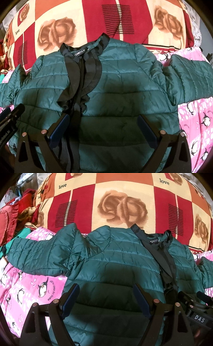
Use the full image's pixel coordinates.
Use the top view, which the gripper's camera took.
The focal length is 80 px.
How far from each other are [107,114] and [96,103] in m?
0.029

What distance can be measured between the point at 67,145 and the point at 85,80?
0.131 meters

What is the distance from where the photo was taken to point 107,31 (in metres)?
0.228

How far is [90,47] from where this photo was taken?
230 millimetres

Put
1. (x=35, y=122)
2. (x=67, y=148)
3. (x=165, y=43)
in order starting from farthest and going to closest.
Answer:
(x=165, y=43), (x=35, y=122), (x=67, y=148)

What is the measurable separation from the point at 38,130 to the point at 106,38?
296 mm

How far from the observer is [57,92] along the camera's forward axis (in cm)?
15.8

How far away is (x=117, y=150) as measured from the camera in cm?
9.5

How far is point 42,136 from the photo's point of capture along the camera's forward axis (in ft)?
0.177

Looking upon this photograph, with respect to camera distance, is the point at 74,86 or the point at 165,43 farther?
the point at 165,43

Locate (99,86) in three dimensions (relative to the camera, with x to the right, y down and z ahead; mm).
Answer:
(-6, -8, 168)

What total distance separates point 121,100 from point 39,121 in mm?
172

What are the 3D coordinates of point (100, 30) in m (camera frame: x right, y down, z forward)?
(-0.008, -0.210, 0.228)

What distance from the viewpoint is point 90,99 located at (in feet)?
0.488

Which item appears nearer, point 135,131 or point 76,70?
point 135,131

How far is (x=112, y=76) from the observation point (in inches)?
7.20

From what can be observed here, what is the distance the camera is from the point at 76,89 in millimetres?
151
